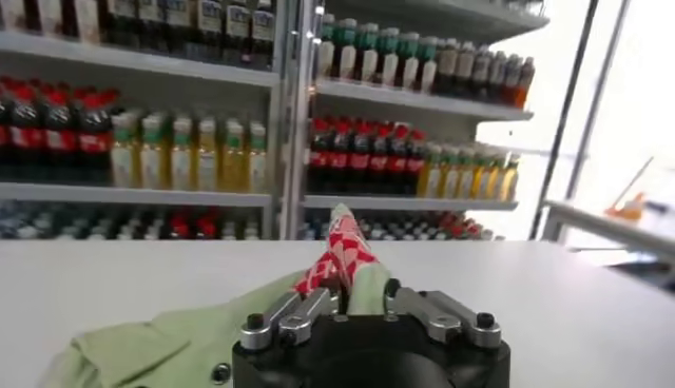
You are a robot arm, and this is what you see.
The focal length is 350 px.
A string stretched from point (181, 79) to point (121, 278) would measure 1.016 m.
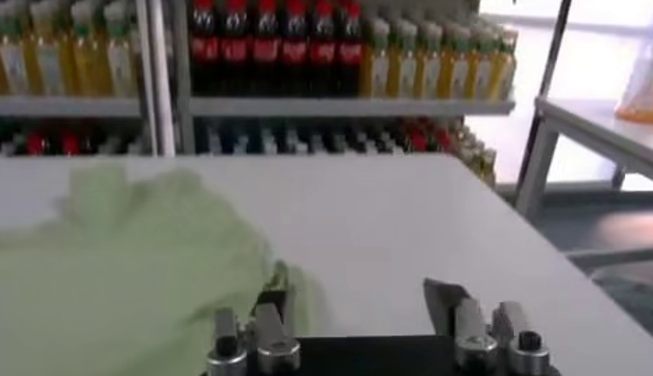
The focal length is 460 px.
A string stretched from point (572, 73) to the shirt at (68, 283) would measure 2.156 m.
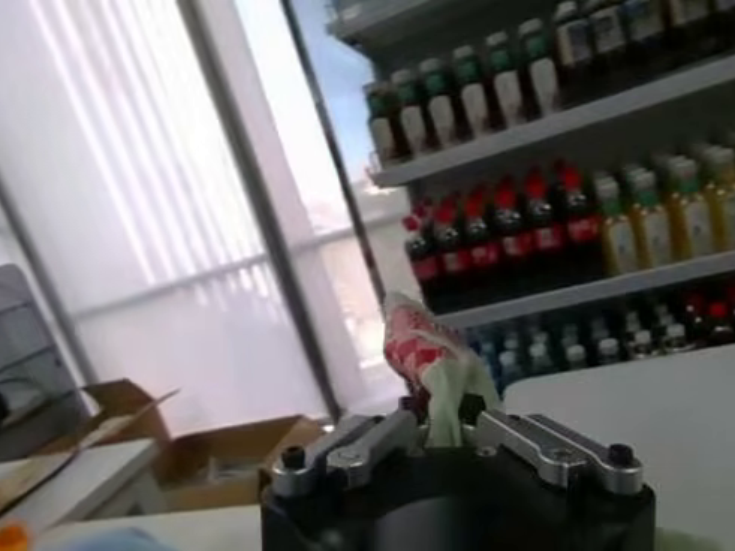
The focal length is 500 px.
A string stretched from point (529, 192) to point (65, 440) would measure 2.345 m.
